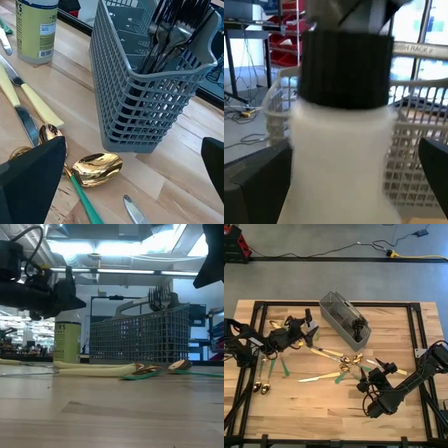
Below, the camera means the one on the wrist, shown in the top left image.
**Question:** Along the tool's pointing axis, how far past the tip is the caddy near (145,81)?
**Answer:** 11.4 cm

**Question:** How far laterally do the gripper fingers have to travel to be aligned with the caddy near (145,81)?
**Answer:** right: 2.0 cm

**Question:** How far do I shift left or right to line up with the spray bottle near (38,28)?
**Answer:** left: 14.6 cm

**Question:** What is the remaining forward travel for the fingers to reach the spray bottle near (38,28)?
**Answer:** 27.8 cm

